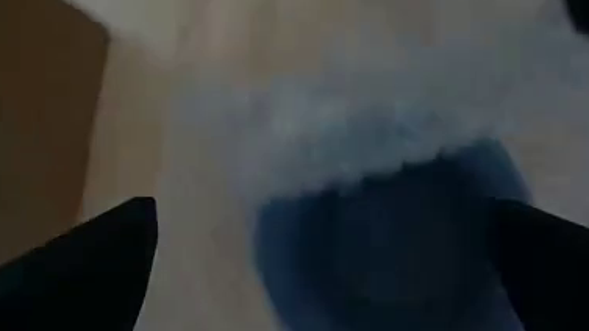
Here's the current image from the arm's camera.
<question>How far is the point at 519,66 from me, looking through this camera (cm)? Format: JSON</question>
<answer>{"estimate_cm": 24.7}</answer>
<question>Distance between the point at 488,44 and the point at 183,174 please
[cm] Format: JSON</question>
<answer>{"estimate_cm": 17.4}</answer>
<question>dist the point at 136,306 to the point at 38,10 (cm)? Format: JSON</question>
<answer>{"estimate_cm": 21.1}</answer>
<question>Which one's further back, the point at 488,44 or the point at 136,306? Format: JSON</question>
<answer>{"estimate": "point at 488,44"}</answer>
